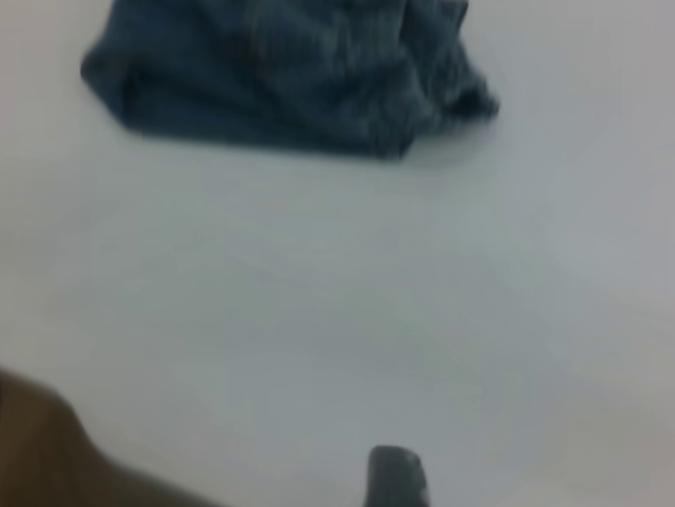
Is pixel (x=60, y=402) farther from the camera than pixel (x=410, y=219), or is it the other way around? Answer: pixel (x=410, y=219)
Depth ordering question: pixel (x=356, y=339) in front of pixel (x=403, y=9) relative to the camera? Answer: yes
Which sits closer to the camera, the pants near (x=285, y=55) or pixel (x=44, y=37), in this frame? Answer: the pants near (x=285, y=55)
